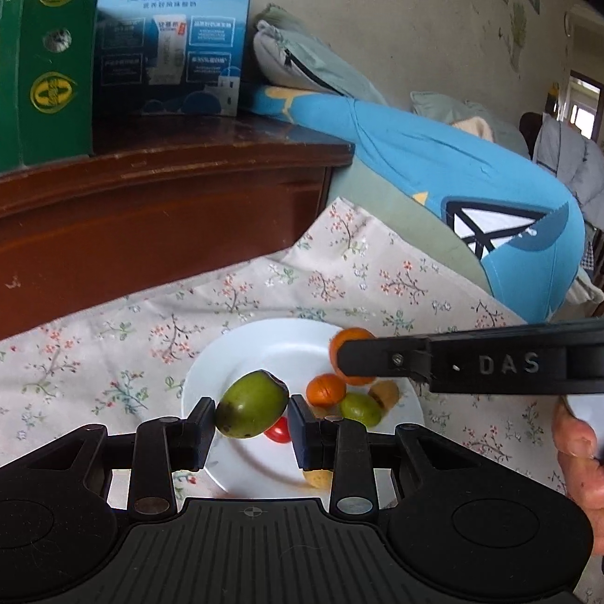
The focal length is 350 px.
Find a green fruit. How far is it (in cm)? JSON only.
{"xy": [252, 405], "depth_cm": 14.4}
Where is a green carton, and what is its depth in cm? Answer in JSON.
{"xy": [22, 84], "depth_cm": 16.1}
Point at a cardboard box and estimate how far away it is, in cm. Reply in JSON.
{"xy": [164, 55], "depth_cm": 38.8}
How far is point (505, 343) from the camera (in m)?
0.088
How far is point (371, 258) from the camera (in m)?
0.402
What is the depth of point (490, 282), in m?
0.292
